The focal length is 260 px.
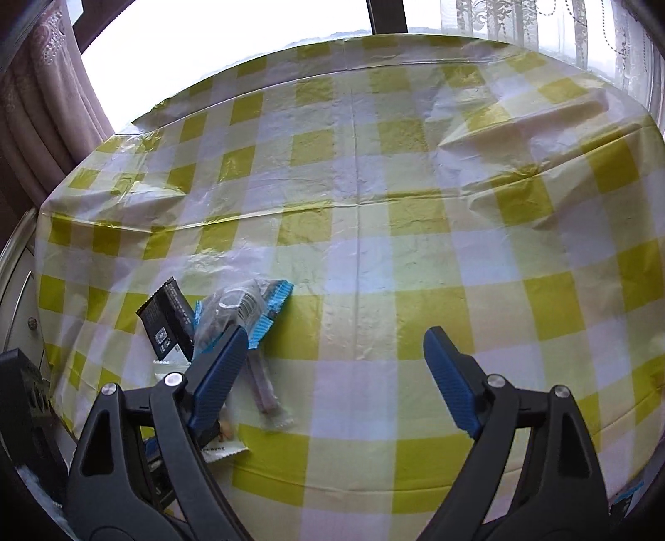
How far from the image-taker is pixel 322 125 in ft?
1.00

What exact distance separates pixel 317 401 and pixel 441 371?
0.328 feet

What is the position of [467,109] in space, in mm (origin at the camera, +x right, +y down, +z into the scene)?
(165, -189, 250)

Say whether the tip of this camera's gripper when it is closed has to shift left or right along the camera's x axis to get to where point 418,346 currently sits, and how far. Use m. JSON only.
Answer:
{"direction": "right", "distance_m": 0.056}

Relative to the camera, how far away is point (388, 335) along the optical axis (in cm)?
17.4

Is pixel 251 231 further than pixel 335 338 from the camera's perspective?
Yes

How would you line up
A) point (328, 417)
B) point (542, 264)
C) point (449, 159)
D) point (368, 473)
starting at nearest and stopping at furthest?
point (368, 473) → point (328, 417) → point (542, 264) → point (449, 159)

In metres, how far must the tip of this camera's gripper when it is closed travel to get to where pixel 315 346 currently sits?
0.06

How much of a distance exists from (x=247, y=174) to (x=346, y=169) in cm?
13.1

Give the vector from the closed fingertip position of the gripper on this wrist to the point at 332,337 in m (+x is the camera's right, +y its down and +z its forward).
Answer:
(-0.004, 0.020, 0.052)

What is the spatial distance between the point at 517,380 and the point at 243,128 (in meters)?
0.44

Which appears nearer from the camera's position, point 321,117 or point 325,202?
point 325,202

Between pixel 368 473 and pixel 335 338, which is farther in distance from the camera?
pixel 335 338

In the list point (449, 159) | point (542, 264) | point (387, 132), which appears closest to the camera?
point (542, 264)

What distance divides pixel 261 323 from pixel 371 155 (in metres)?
0.21

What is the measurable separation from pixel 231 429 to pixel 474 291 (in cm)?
21.1

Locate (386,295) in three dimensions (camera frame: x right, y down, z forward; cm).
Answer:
(3.9, 2.8, 19.4)

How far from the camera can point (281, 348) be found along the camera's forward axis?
183 mm

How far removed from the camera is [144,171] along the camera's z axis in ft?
1.12

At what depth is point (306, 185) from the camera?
0.915 ft

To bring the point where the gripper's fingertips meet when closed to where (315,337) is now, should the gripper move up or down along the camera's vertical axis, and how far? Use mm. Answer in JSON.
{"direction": "down", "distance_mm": 21}

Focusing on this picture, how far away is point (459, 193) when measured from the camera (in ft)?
0.76

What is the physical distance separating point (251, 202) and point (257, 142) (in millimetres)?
103

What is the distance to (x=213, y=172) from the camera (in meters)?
0.33

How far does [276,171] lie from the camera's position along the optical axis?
29.8 centimetres

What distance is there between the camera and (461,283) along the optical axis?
0.18 m

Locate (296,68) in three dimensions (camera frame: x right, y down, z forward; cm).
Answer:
(-6.5, -31.1, 32.8)
